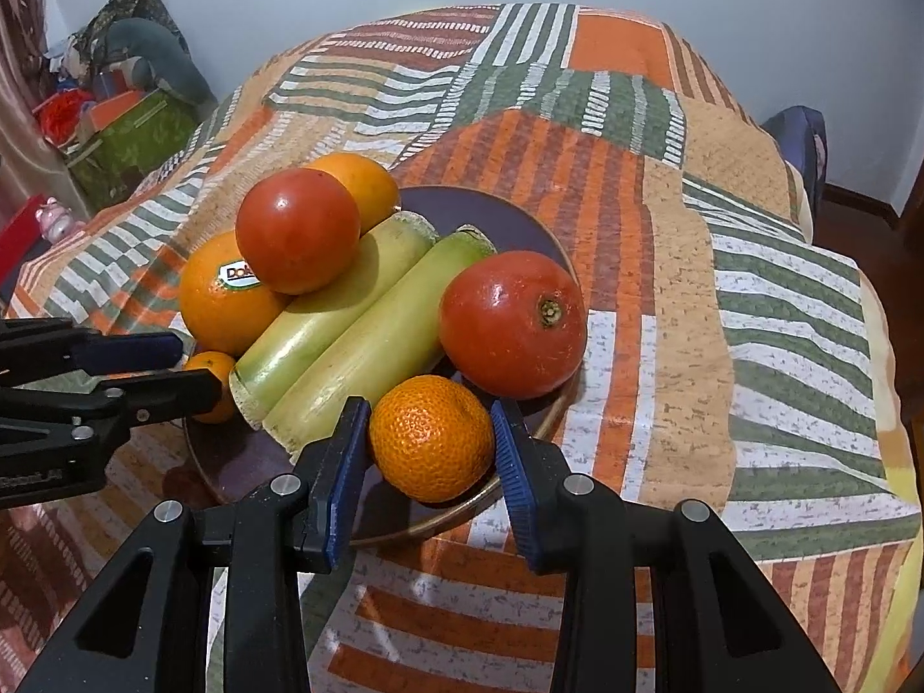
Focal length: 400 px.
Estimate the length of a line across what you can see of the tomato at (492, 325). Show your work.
Actual size ≈ 4.5 cm
Edge pixels: (440, 325), (586, 325)
Apparent size = 586 - 440 = 146 px
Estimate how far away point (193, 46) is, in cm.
107.1
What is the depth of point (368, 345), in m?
0.14
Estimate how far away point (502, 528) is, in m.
0.12
